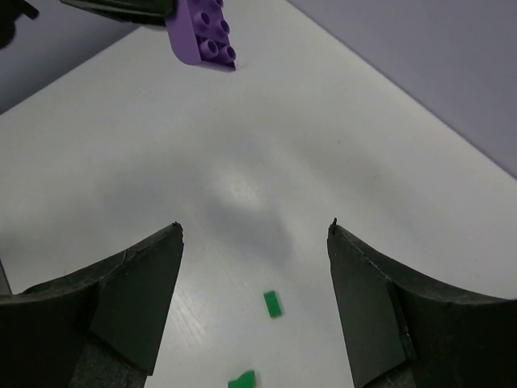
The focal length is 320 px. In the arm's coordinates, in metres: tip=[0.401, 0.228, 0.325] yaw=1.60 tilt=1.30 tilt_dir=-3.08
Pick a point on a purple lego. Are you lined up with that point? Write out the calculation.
Purple lego: pixel (198, 28)
Going straight down, the gripper lands at: (290, 298)
Error right in the image ≈ -0.030 m
Error up in the image ≈ 0.111 m
Image right, in the arm's axes = (cos(yaw), sin(yaw)) = (cos(1.60), sin(1.60)) = (-0.029, 1.000)
Image up, in the arm's axes = (-sin(yaw), cos(yaw)) = (-1.000, -0.029)
Move = error right × image right + error up × image up = -0.030 × (-0.029, 1.000) + 0.111 × (-1.000, -0.029) = (-0.110, -0.033) m
Goal = tip + move = (0.401, 0.228) + (-0.110, -0.033) = (0.291, 0.195) m
Distance to move = √((-0.110)² + (-0.033)²) = 0.115 m
Lined up (within 0.02 m)? 0.115 ≥ 0.02, so no
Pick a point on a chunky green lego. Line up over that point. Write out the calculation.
Chunky green lego: pixel (270, 297)
Going straight down, the gripper lands at: (290, 298)
Error right in the image ≈ -0.028 m
Error up in the image ≈ 0.003 m
Image right, in the arm's axes = (cos(yaw), sin(yaw)) = (cos(1.60), sin(1.60)) = (-0.029, 1.000)
Image up, in the arm's axes = (-sin(yaw), cos(yaw)) = (-1.000, -0.029)
Move = error right × image right + error up × image up = -0.028 × (-0.029, 1.000) + 0.003 × (-1.000, -0.029) = (-0.002, -0.028) m
Goal = tip + move = (0.401, 0.228) + (-0.002, -0.028) = (0.399, 0.200) m
Distance to move = √((-0.002)² + (-0.028)²) = 0.028 m
Lined up to begin with (within 0.02 m)? 0.028 ≥ 0.02, so no
